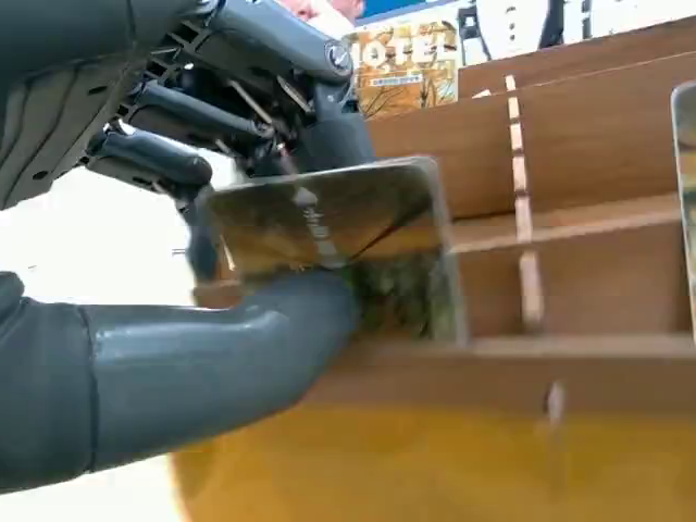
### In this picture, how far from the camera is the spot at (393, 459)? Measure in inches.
4.6in

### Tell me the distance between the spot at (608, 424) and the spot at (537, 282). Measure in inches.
1.4in

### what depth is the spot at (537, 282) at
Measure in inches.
4.7in

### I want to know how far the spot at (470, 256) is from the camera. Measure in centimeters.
12.9cm

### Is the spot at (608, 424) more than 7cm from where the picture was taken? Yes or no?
Yes

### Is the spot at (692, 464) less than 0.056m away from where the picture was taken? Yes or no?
No

